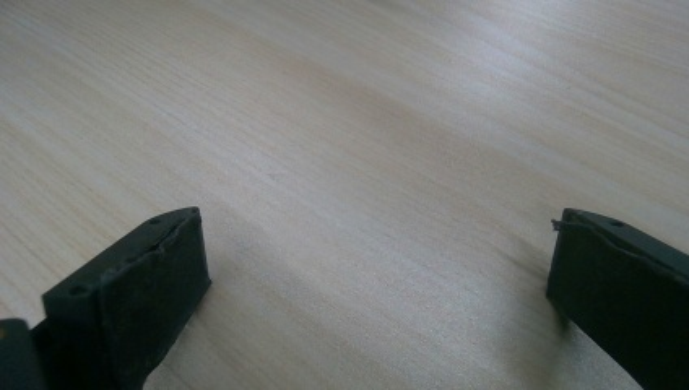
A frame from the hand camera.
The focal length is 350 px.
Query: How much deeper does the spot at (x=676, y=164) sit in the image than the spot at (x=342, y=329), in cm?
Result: 2.3
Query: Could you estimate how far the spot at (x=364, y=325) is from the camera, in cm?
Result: 9.4
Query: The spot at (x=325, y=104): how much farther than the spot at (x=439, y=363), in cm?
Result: 3.7
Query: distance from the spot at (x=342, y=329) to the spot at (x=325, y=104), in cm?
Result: 7.6
